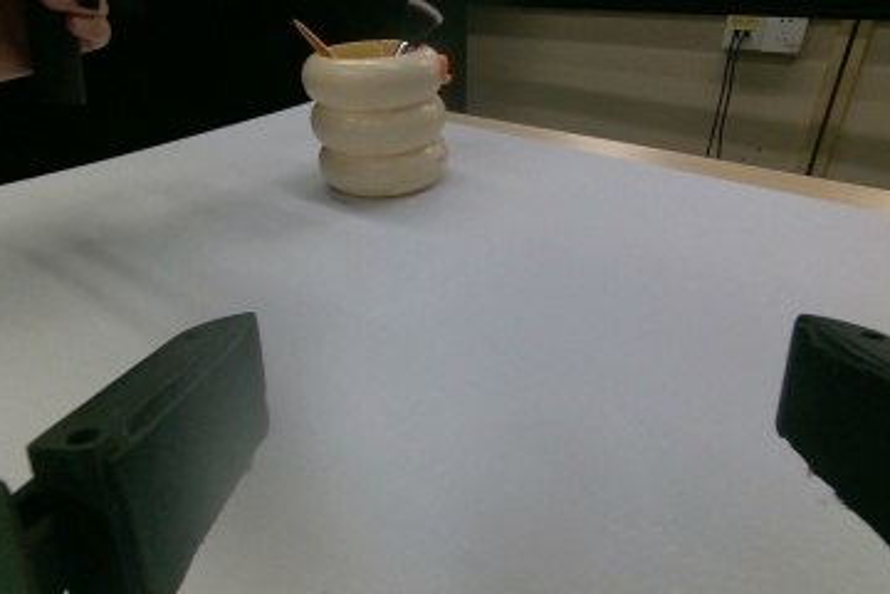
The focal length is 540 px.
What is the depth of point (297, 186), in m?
0.434
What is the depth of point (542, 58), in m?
1.549
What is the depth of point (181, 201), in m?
0.418
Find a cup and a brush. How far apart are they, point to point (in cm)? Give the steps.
Cup: at (377, 112), depth ~ 36.9 cm
Brush: at (426, 28), depth ~ 39.3 cm
Gap in the image plane ~ 7.7 cm
Depth gap = 39.3 - 36.9 = 2.4 cm
Straight-line distance = sqrt(gap in the image plane**2 + depth gap**2) = sqrt(7.7**2 + 2.4**2) = 8.1 cm
